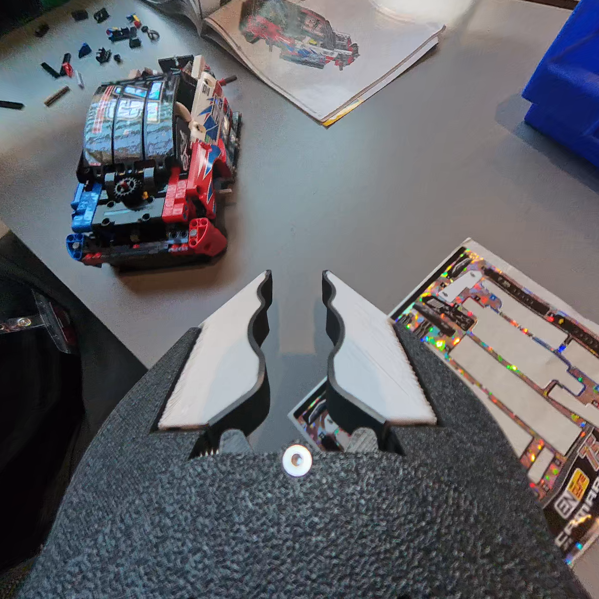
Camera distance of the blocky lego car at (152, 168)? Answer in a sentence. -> The depth at the blocky lego car at (152, 168) is 19.7 cm.
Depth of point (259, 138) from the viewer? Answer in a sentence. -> Point (259, 138) lies at roughly 27.7 cm from the camera.
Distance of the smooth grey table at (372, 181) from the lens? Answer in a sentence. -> The smooth grey table at (372, 181) has a depth from the camera of 24.1 cm.
